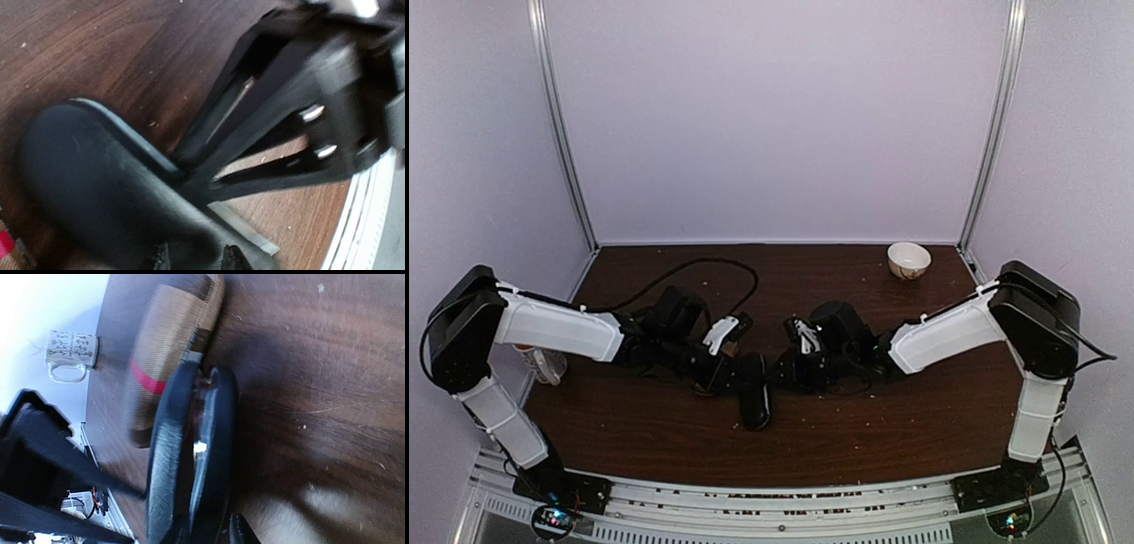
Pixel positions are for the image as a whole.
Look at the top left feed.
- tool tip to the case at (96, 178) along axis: 2 cm
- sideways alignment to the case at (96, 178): 4 cm left
